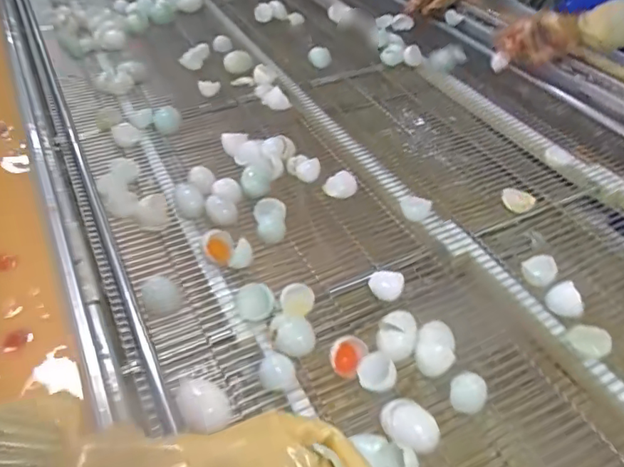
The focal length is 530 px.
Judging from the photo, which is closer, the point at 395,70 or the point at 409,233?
the point at 409,233

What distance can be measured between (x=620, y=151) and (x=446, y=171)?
0.333 metres

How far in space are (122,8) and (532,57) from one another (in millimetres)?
949

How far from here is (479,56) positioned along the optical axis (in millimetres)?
1227

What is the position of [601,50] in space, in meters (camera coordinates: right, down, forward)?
(0.543, -0.344, 0.989)

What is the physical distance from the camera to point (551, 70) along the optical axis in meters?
1.066

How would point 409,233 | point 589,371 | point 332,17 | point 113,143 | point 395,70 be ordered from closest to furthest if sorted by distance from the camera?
point 589,371 < point 409,233 < point 113,143 < point 395,70 < point 332,17

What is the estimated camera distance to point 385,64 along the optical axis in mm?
1165

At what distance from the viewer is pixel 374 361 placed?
591 millimetres

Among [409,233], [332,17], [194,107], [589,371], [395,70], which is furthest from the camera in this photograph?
[332,17]

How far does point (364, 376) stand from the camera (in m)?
0.590

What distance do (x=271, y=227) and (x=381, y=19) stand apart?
77.4 cm

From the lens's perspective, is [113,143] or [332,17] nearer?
[113,143]

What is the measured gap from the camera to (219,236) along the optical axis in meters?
0.743

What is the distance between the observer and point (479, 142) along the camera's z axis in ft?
3.688

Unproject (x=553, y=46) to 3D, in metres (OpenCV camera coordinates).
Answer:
(0.453, -0.351, 0.992)

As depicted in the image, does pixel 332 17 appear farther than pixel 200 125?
Yes

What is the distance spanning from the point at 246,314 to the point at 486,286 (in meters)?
0.327

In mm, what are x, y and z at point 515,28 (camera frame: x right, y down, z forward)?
(390, -395, 1014)

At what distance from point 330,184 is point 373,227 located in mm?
97

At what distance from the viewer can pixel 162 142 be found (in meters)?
0.931

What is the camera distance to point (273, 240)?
2.591 feet

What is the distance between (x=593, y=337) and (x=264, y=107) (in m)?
0.697
